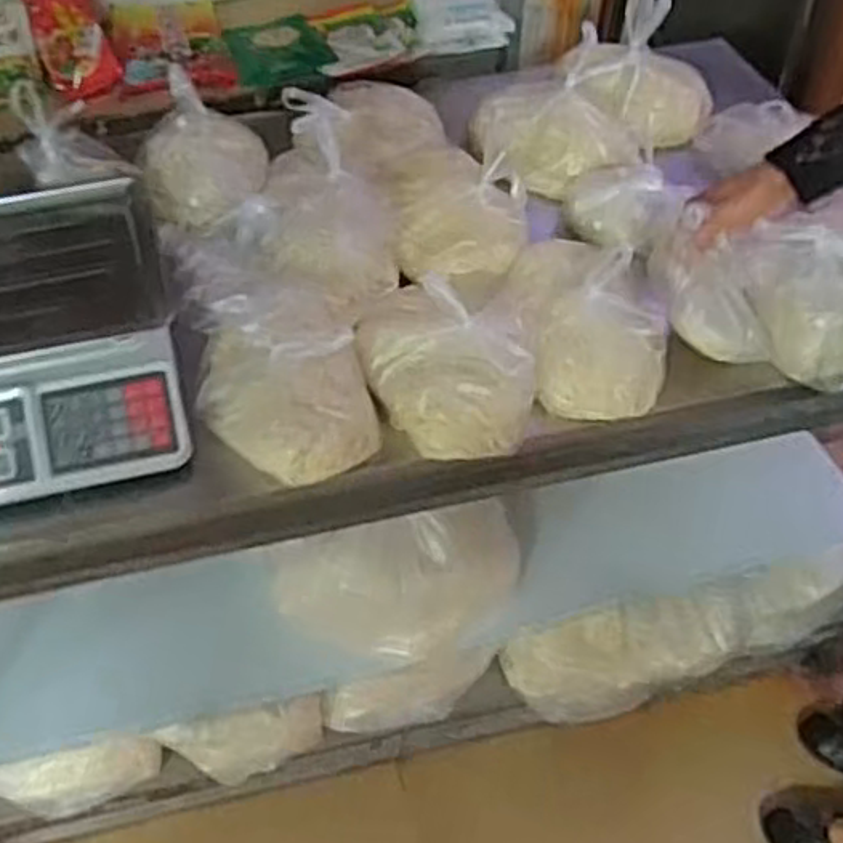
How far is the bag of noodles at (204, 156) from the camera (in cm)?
114.8
